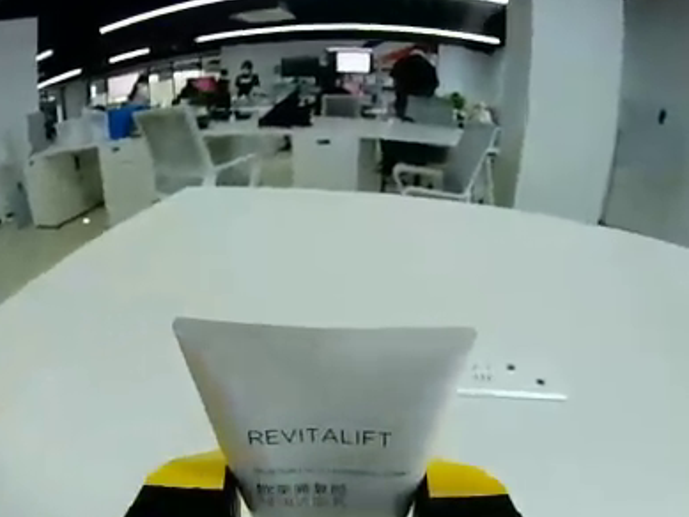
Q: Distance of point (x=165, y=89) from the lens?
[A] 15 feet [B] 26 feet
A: [A]
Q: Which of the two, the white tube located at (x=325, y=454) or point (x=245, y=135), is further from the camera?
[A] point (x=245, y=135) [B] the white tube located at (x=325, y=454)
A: [A]
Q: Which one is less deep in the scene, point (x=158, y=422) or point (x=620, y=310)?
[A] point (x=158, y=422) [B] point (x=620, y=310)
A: [A]
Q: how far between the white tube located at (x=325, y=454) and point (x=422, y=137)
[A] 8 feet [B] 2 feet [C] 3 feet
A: [A]
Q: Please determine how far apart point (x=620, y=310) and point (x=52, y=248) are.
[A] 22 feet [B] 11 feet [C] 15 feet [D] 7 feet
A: [B]
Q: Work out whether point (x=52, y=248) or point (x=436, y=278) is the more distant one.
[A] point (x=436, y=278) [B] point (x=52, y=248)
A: [B]
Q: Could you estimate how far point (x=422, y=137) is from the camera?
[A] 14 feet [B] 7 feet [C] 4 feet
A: [B]
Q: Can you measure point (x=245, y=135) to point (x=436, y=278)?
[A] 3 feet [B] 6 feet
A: [B]
